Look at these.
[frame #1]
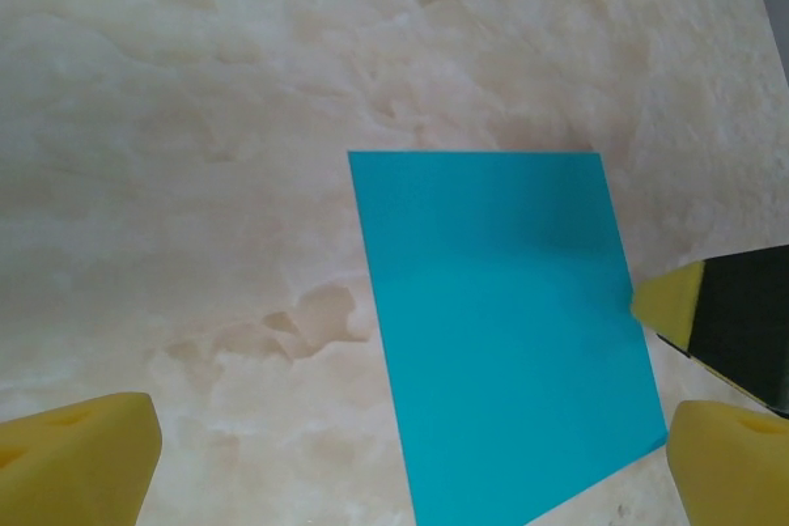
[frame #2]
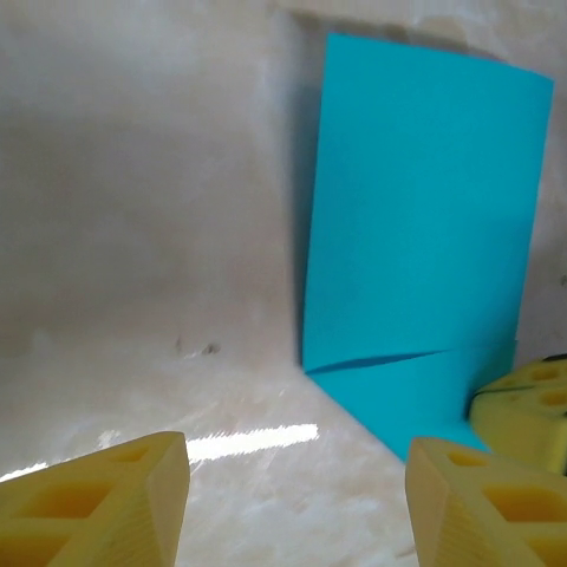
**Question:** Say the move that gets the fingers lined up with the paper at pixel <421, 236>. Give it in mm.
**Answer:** 42 right, 17 up

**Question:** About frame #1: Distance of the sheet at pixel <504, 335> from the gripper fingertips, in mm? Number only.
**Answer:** 181

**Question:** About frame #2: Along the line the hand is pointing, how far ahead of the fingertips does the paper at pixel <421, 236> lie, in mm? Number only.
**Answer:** 84

